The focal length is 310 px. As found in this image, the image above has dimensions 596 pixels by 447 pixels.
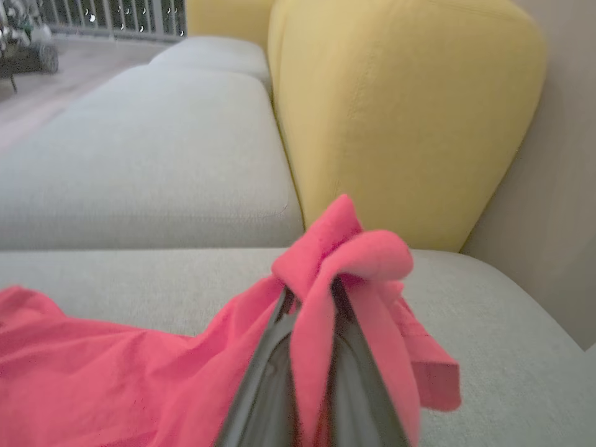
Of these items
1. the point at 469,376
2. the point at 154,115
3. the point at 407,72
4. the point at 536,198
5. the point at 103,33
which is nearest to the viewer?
the point at 469,376

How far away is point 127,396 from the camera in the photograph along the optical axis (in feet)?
0.539

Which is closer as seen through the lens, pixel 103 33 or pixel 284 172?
pixel 284 172

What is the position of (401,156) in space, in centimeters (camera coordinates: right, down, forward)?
(15.5, -9.9, 46.1)

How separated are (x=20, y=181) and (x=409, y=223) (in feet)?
2.078

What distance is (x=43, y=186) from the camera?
478 mm

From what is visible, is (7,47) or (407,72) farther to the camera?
(7,47)

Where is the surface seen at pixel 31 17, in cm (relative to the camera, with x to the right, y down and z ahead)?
(-194.9, -151.2, 229.3)

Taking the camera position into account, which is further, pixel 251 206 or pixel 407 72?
pixel 251 206

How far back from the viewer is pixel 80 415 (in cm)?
15.5

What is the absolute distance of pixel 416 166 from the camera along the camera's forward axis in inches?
18.49

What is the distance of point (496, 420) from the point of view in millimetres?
223

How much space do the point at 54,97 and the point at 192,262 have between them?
2261 millimetres

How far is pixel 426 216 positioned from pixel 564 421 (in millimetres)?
346

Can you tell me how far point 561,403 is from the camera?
243 millimetres

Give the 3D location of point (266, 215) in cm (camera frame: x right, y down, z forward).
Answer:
(-5.4, -1.3, 52.9)

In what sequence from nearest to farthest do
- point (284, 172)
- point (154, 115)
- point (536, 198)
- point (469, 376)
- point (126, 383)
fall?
1. point (126, 383)
2. point (469, 376)
3. point (536, 198)
4. point (284, 172)
5. point (154, 115)

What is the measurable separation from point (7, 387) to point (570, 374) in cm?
44.8

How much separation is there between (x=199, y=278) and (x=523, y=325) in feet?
1.178

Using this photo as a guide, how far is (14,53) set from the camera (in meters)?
2.209

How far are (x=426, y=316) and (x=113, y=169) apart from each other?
20.77 inches

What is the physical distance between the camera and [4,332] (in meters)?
0.185

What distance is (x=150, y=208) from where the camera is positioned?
0.485 meters
